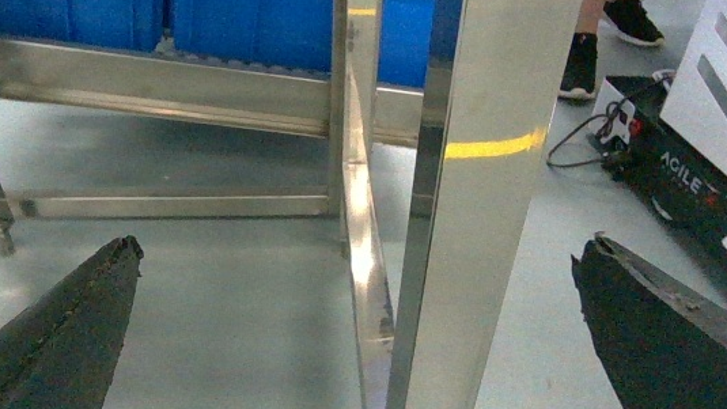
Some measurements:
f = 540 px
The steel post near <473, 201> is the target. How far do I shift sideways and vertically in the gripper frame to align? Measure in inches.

Right by 2.2 inches, down by 2.4 inches

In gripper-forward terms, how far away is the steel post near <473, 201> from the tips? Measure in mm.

~95 millimeters

